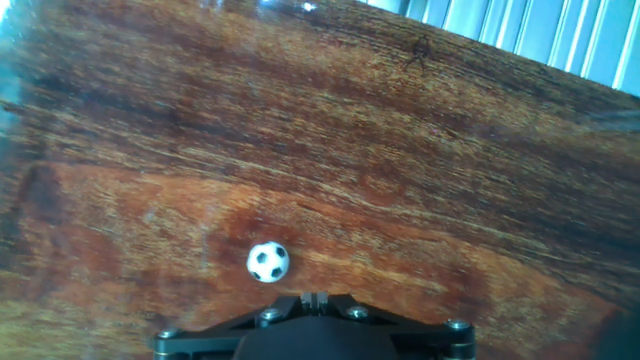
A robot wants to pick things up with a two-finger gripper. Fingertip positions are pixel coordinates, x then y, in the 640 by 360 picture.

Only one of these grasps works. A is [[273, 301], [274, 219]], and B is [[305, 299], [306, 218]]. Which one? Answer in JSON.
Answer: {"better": "A", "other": "misses"}

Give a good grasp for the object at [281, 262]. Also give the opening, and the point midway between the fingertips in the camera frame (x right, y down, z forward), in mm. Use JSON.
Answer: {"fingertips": [[236, 273], [298, 247]], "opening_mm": 55, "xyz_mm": [-47, 72, 381]}

